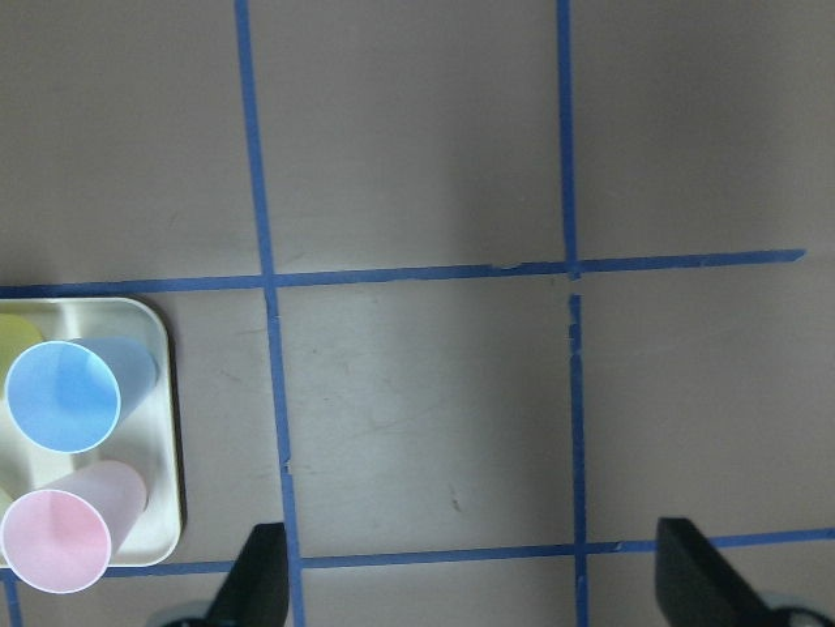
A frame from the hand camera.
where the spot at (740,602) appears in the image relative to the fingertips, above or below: below
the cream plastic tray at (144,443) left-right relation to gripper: left
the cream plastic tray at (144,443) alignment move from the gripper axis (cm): left: 23.9, then down: 8.3
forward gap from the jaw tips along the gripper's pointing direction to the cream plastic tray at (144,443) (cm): 32.0
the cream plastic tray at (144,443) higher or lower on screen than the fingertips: higher
